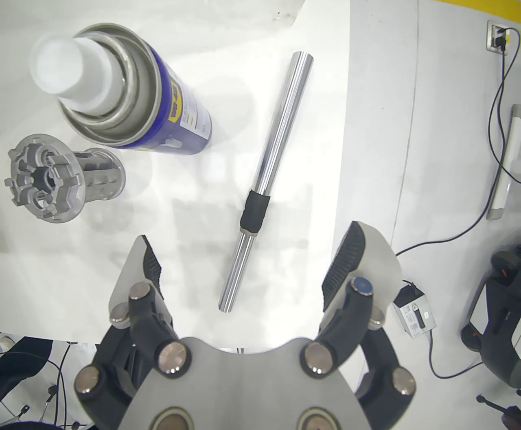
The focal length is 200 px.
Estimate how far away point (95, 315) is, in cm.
22.2
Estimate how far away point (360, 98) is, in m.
0.683
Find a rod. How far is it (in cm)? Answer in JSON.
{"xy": [281, 130], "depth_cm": 15.4}
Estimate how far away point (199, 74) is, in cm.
15.0
